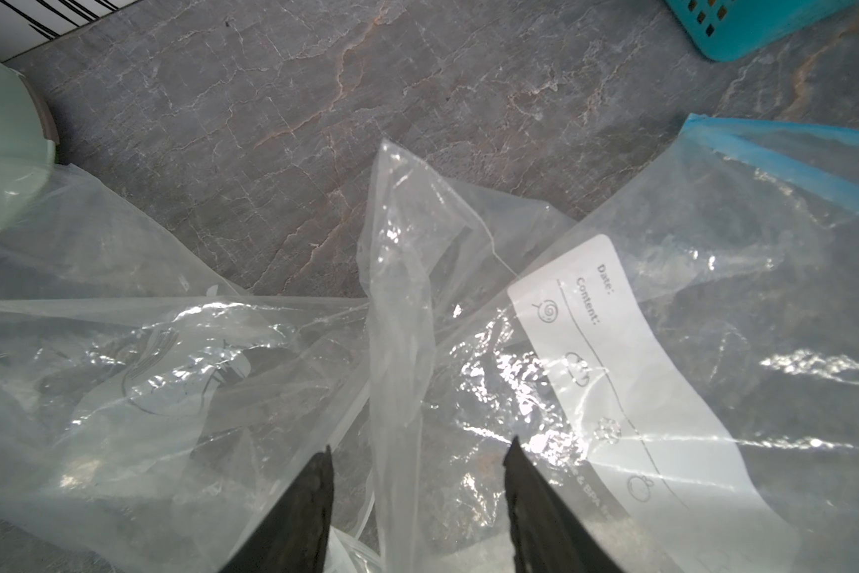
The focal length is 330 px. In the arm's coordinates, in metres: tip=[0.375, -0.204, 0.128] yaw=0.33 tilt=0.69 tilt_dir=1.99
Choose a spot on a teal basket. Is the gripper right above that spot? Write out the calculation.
Teal basket: at (736, 14)
Where the gripper would land: (429, 405)
Gap right in the picture ≈ 0.187 m
Gap up in the picture ≈ 0.216 m
Picture right, in the arm's axes = (cos(yaw), sin(yaw)) = (cos(0.33), sin(0.33)) = (0.946, 0.324)
Picture up, in the arm's axes = (-sin(yaw), cos(yaw)) = (-0.324, 0.946)
Move = gap right × picture right + gap up × picture up = 0.187 × (0.946, 0.324) + 0.216 × (-0.324, 0.946) = (0.107, 0.265) m
Goal = tip + move = (0.375, -0.204) + (0.107, 0.265) = (0.482, 0.061) m
Distance to move = √(0.107² + 0.265²) = 0.286 m
Lined up (within 0.02 m)? 0.286 ≥ 0.02, so no
